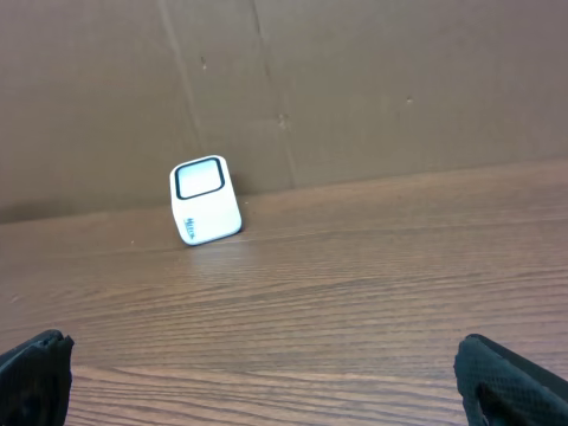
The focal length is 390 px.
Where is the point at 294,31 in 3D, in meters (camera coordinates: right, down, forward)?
(0.014, -0.258, 0.543)

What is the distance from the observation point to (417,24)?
0.51m

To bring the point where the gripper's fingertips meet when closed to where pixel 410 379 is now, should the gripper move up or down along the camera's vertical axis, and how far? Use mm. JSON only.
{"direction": "down", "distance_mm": 90}

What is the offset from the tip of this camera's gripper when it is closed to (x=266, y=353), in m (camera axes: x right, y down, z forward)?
(-0.013, 0.090, 0.247)

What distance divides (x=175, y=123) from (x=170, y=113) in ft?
0.06

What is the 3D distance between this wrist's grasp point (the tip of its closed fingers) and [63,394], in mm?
52

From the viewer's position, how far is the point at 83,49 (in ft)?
2.05

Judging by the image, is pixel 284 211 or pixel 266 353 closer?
pixel 266 353

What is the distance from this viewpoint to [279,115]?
608 millimetres

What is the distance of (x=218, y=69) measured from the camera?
0.59 meters

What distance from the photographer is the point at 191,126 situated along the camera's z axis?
65.0cm

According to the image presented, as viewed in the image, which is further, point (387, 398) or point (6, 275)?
point (6, 275)

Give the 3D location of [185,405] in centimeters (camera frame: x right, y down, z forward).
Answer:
(-8.1, 15.7, 31.0)

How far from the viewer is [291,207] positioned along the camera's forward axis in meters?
0.59

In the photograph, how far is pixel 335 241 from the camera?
1.576ft

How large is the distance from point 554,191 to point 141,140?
63.4cm

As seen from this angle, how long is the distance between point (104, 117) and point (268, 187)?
1.053 feet

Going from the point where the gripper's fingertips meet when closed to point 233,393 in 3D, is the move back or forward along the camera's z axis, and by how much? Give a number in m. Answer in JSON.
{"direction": "forward", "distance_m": 0.215}

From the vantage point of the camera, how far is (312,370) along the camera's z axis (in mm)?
314

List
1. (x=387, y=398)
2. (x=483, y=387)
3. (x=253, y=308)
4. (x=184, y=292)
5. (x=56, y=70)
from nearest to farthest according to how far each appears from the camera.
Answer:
(x=483, y=387), (x=387, y=398), (x=253, y=308), (x=184, y=292), (x=56, y=70)

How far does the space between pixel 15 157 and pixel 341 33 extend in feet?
2.28

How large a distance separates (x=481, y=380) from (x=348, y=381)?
23.2cm

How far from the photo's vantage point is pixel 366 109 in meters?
0.57

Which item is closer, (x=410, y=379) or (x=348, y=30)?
(x=410, y=379)

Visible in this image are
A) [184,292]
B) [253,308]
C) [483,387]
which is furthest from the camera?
[184,292]

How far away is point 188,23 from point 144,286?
15.34 inches

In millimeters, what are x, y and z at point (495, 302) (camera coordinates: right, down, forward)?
(184, 78, 338)
